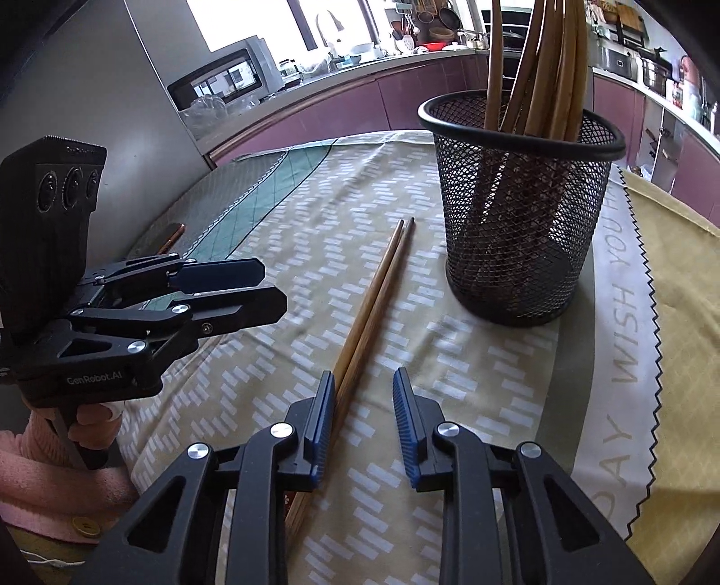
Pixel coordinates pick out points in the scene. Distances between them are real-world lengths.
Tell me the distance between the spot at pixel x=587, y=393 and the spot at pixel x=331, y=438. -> ~5.0 inches
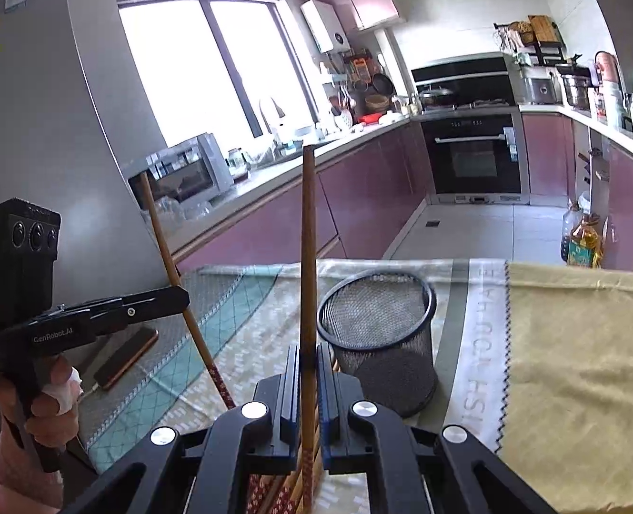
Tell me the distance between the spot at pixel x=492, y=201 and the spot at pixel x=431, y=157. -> ~24.6 inches
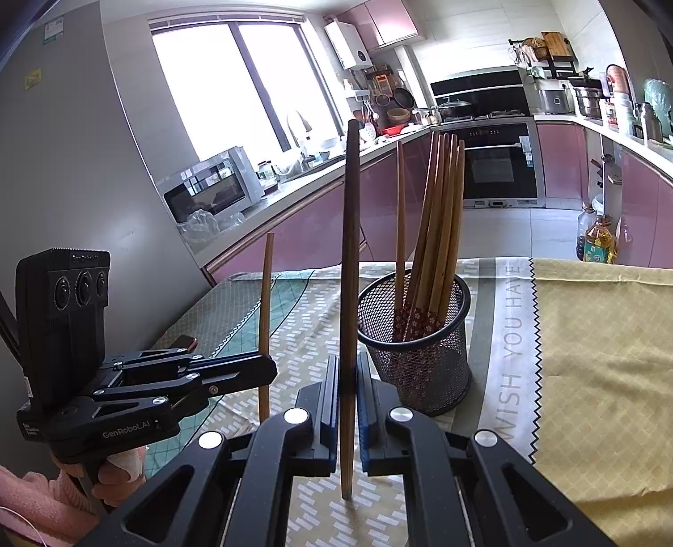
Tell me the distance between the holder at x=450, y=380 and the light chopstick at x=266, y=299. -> ~5.8 inches
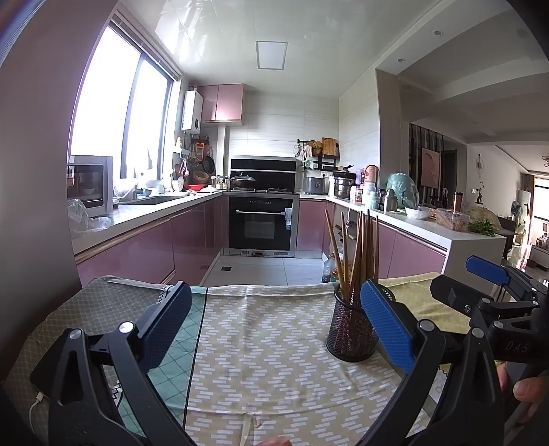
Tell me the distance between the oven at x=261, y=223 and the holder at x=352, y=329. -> ~91.3 inches
